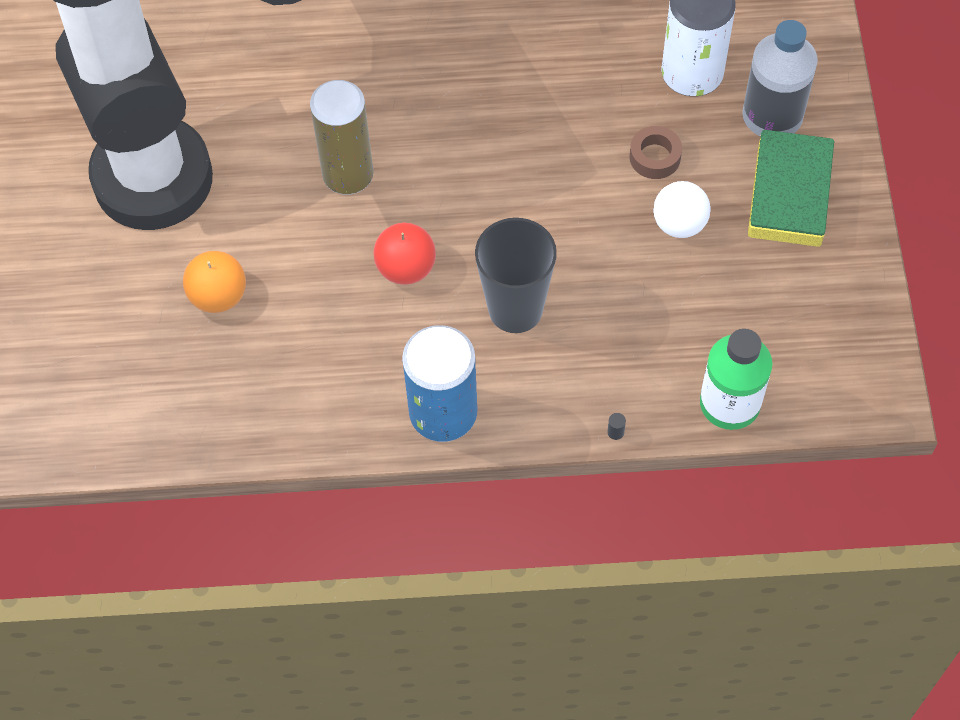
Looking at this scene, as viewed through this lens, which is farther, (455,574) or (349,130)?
(349,130)

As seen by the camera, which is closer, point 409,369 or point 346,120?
point 409,369

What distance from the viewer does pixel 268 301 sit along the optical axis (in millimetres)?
1806

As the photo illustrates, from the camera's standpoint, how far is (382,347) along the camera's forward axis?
70.11 inches

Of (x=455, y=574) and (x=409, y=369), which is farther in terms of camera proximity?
(x=409, y=369)

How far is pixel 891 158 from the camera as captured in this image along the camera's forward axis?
265.4 cm

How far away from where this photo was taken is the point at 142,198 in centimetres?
182.2

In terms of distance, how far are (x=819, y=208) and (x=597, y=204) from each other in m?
0.223

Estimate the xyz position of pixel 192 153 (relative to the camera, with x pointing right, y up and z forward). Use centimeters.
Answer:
(-29.3, 21.1, 184.6)

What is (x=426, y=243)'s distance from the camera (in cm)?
177.7

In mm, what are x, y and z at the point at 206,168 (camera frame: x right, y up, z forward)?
(-278, 195, 1840)

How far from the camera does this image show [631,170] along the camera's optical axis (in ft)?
6.131

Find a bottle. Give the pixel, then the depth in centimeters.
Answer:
(780,80), 179.5 centimeters

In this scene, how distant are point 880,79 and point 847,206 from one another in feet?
3.083

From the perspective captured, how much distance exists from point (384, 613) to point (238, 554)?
88.9 centimetres

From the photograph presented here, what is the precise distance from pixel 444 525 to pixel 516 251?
0.732m

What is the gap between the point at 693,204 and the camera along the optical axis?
1786 mm

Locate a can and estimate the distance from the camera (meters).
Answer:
(342, 136), 1.762 meters

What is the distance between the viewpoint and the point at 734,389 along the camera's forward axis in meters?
1.658
